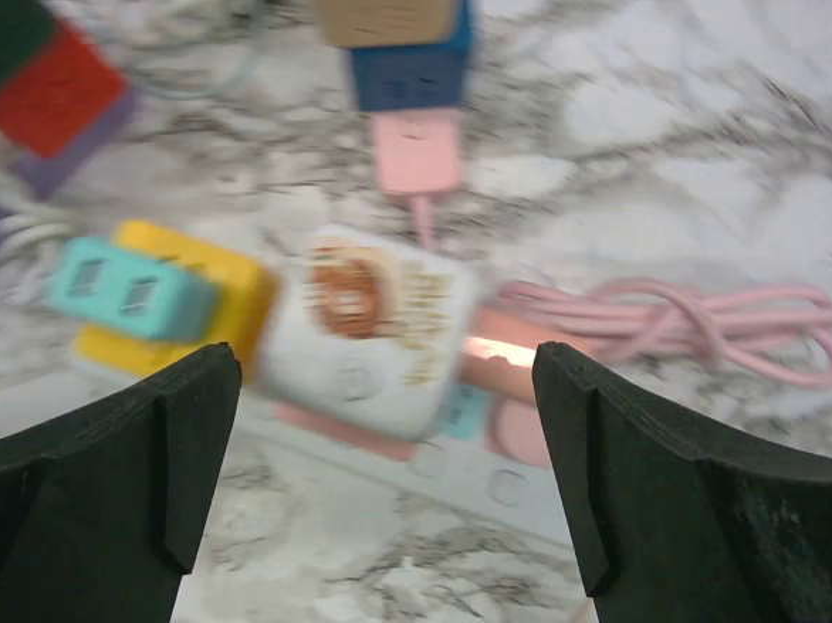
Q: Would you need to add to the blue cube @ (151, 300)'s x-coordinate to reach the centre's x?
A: Yes
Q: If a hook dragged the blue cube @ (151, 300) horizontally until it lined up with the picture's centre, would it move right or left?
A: Right
